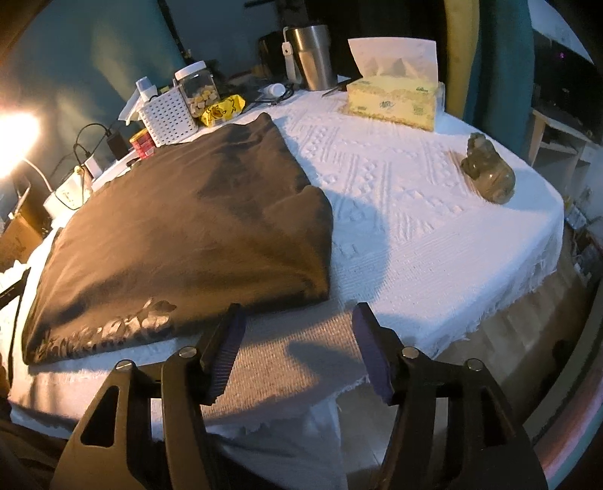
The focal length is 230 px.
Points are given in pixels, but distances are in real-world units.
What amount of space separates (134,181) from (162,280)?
0.253 meters

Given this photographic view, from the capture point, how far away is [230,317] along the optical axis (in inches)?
3.96

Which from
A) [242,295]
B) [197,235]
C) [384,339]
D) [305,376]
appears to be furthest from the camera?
[197,235]

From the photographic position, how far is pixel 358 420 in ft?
1.786

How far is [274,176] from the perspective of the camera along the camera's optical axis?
213 millimetres

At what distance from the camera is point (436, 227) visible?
14.8 centimetres

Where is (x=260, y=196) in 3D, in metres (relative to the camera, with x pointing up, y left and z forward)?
(0.043, 0.032, 0.193)

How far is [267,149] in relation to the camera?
254 mm

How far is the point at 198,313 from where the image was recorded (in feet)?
0.441

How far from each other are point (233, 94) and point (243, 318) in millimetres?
486

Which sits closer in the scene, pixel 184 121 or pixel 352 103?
pixel 352 103

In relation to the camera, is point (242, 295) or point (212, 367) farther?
point (242, 295)

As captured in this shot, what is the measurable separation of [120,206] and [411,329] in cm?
38.5

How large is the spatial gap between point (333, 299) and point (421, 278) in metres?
0.056

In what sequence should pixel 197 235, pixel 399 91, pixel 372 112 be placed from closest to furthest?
1. pixel 197 235
2. pixel 399 91
3. pixel 372 112

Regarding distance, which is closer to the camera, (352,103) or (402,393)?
(402,393)

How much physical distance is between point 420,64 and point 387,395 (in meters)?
0.319

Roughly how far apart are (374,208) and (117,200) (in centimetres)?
37.7

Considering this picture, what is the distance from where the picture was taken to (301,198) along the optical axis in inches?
6.97

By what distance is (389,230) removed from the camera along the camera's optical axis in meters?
0.156

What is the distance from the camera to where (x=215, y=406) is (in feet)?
0.349

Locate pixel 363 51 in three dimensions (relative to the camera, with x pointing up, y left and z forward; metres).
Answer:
(0.257, -0.085, 0.216)

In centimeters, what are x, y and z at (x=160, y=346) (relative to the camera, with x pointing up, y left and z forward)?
(-7.0, 9.8, 13.5)
